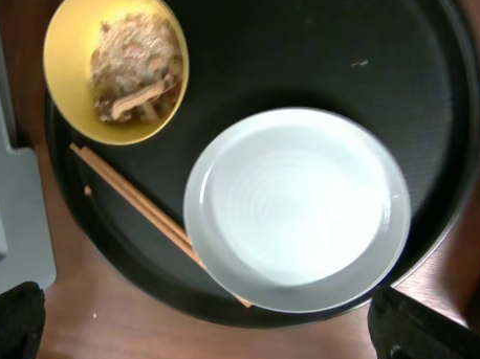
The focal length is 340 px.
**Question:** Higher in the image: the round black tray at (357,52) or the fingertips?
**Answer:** the round black tray at (357,52)

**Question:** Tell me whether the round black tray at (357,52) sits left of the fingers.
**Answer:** no

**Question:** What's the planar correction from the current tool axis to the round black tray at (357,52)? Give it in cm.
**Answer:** right 11.8 centimeters and up 5.0 centimeters

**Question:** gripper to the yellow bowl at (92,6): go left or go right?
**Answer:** left

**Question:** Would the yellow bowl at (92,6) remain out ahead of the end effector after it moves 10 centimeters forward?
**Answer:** yes

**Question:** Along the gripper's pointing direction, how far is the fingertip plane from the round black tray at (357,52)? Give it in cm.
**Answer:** 20.8 centimeters

